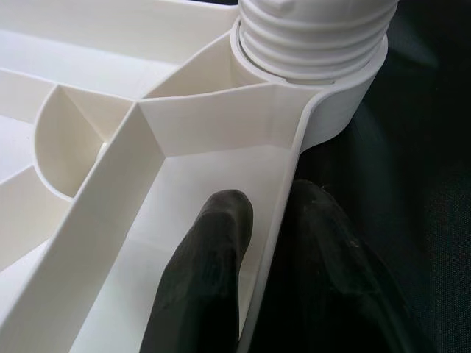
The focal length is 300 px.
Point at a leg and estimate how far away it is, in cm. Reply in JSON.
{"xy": [316, 37], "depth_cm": 8.0}
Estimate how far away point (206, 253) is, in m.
0.06
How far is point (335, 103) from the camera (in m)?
0.10
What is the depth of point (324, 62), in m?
0.09
